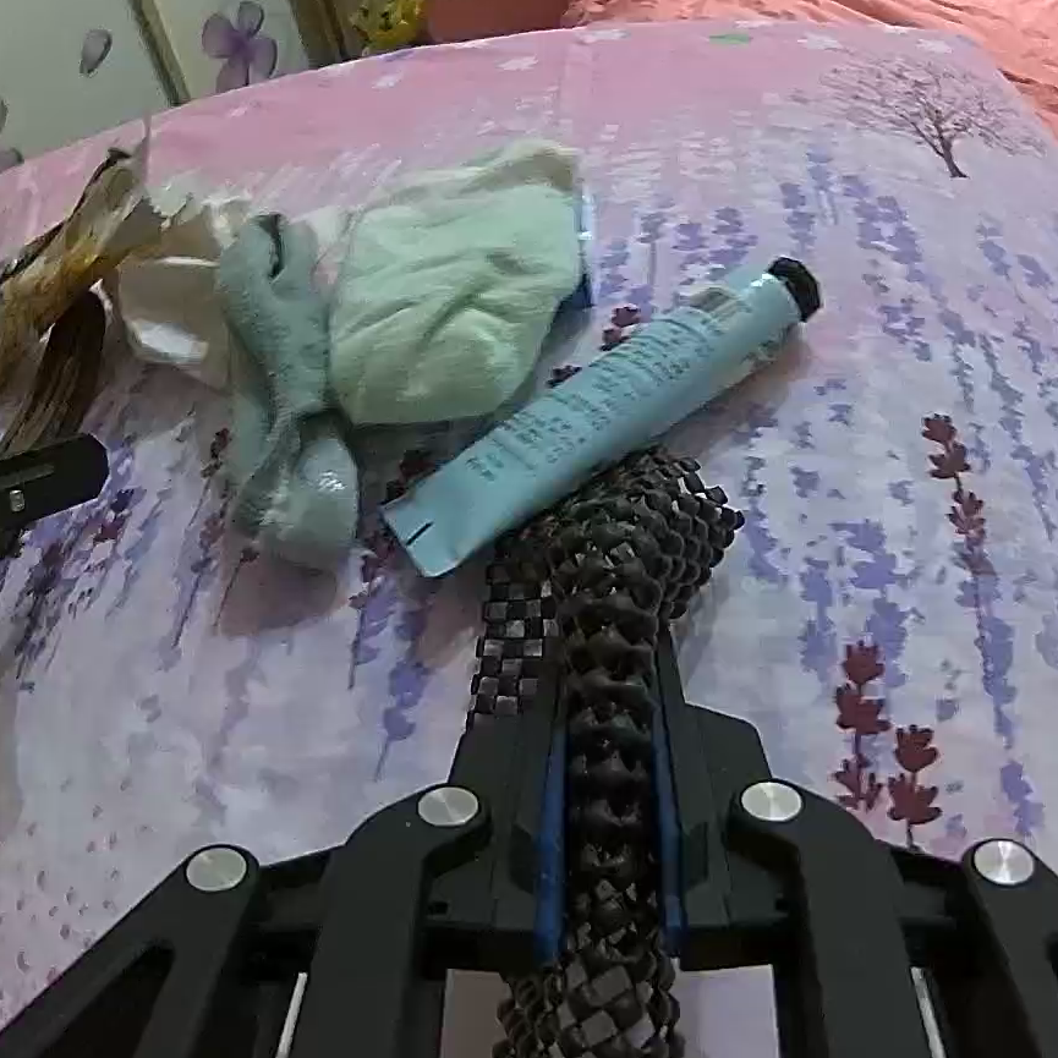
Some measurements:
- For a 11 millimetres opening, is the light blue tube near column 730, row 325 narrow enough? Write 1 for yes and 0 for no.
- 0
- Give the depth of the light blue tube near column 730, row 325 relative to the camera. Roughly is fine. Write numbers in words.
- One hundred sixty-eight millimetres
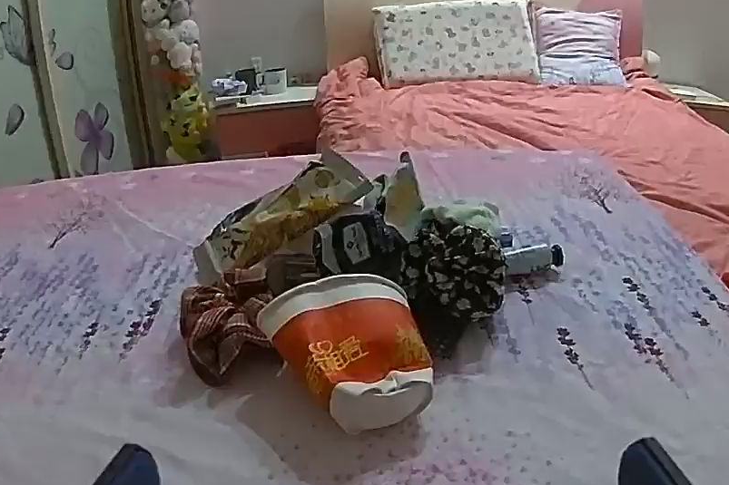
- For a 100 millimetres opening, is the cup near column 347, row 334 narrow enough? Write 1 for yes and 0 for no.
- 1
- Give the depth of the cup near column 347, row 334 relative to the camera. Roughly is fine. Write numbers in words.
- Two hundred ninety-one millimetres
